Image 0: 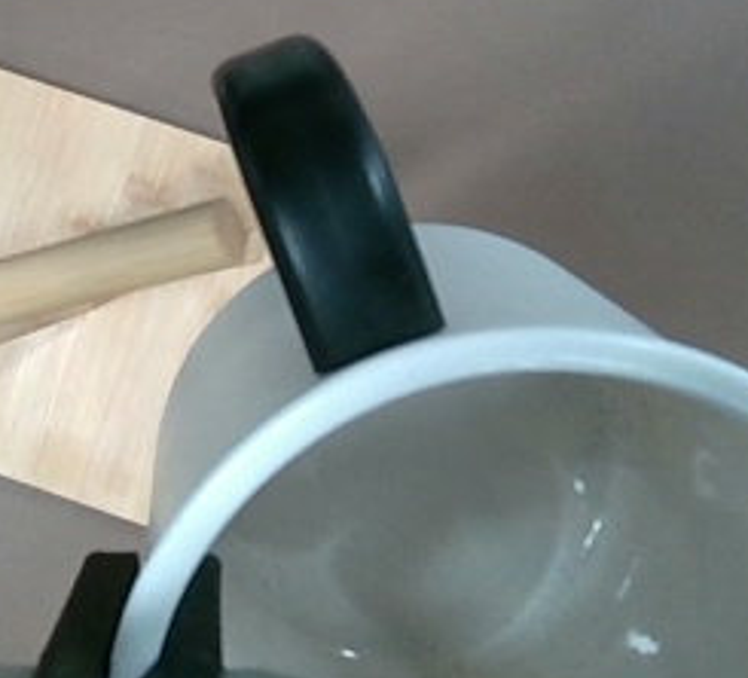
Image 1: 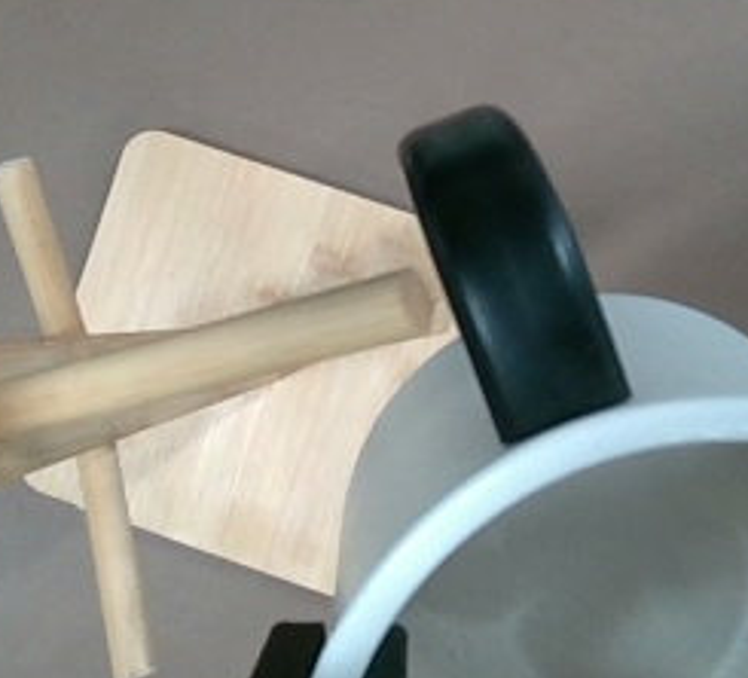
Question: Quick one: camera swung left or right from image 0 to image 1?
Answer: left

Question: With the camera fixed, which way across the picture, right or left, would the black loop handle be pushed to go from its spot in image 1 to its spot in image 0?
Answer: left

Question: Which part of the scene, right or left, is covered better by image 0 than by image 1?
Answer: right

